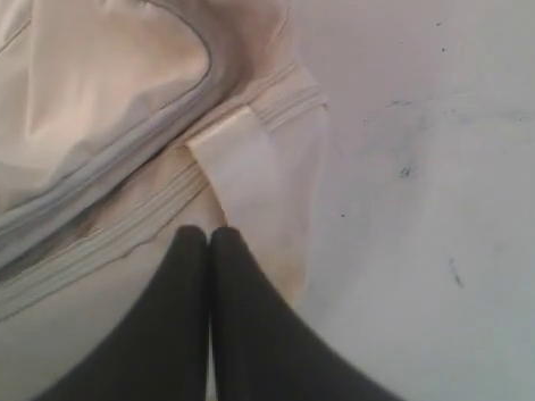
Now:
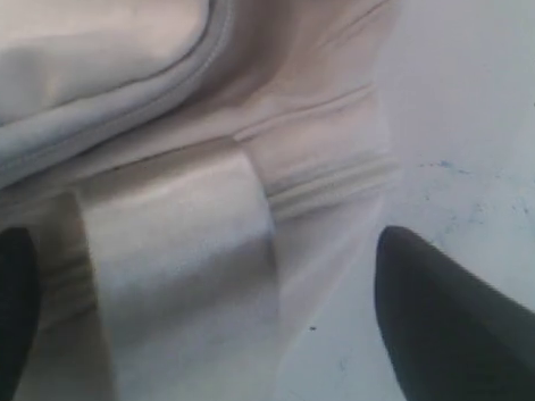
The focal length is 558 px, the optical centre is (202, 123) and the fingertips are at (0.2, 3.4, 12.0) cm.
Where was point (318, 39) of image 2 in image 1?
[264, 52]
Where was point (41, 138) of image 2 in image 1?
[157, 122]
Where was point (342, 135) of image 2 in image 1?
[286, 83]
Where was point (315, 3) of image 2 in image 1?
[257, 38]
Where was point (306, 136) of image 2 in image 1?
[270, 92]
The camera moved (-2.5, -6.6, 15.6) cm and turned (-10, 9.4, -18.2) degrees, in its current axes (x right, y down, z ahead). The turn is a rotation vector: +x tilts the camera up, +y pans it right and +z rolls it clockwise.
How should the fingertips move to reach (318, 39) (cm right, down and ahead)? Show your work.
In image 1: (264, 52)
Lens distortion: small
With the camera's turn undone = (264, 52) rotated by (10, -9.4, 18.2) degrees = (209, -38)
Shift in x = 209 - 318 = -109 px
Pixels from centre = 209 - 202 = 7 px
Depth = (focal length * move right - pixels from centre * move ahead) / shift = (558 * (-2.5) - 7 * 15.6) / (-109) = (-1395 - 109.2) / (-109) = -1504.2 / (-109) = 13.8 cm
Right of the camera = (x - centre x) * depth / focal length = (318 - 202) * 13.8 / 558 = 2.9 cm
Down from the camera = (y - centre y) * depth / focal length = (39 - 123) * 13.8 / 558 = -2.1 cm
Offset = (right, down, depth) - fingertips = (2.9, -2.1, 13.8) - (0.2, 3.4, 12.0) = (2.7, -5.5, 1.8) cm
Between the fingers? no
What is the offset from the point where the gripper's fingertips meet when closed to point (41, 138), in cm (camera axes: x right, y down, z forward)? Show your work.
In image 1: (157, 122)
Lens distortion: small
With the camera's turn undone = (157, 122) rotated by (10, -9.4, 18.2) degrees = (81, -6)
Shift in y = -6 - 138 = -144 px
Pixels from centre = -6 - 123 = -129 px
Depth = (focal length * move down - pixels from centre * move ahead) / shift = (558 * (-6.6) - (-129) * 15.6) / (-144) = (-3682.8 - (-2012.4)) / (-144) = -1670.4 / (-144) = 11.6 cm
Right of the camera = (x - centre x) * depth / focal length = (41 - 202) * 11.6 / 558 = -3.3 cm
Down from the camera = (y - centre y) * depth / focal length = (138 - 123) * 11.6 / 558 = 0.3 cm
Offset = (right, down, depth) - fingertips = (-3.3, 0.3, 11.6) - (0.2, 3.4, 12.0) = (-3.5, -3.1, -0.4) cm
Between the fingers? no
